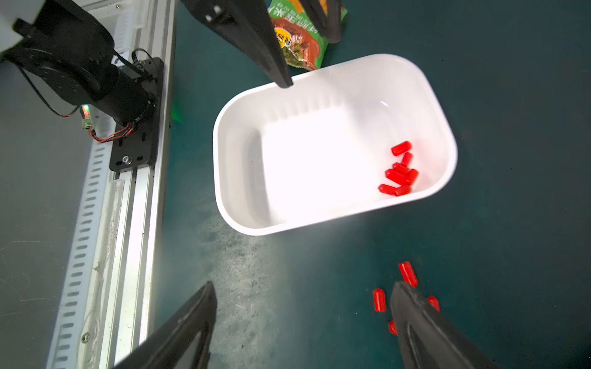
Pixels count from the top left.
quick q: pixel column 175, row 69 under 70 centimetres from the cam?
A. Yes
B. No
A
pixel column 321, row 329 further than 40 centimetres from cam
A. No
B. Yes
A
Is it more than 3 centimetres from the camera to pixel column 452, row 326?
A. No
B. Yes
B
Measure pixel column 526, row 152 to pixel column 175, row 69, straight line.
A. 219.5 centimetres
B. 88.1 centimetres
C. 139.1 centimetres
D. 55.8 centimetres
D
